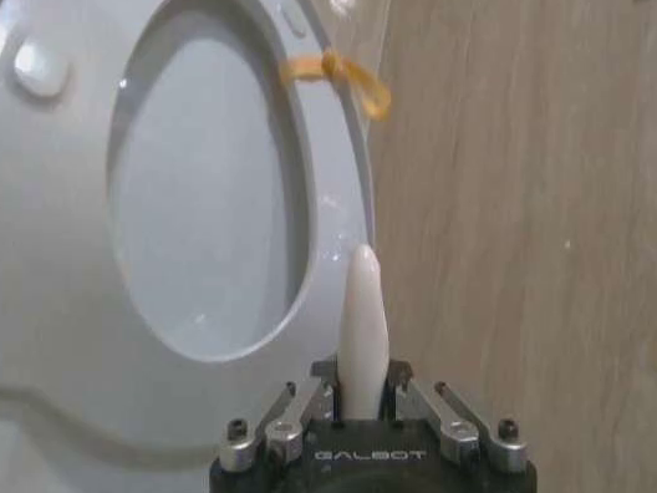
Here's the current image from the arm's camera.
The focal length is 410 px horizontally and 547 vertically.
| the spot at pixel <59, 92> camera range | 29 centimeters |
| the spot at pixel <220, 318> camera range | 41 centimeters |
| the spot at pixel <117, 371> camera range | 30 centimeters |
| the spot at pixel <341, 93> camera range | 52 centimeters |
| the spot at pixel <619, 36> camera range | 62 centimeters |
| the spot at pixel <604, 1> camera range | 64 centimeters |
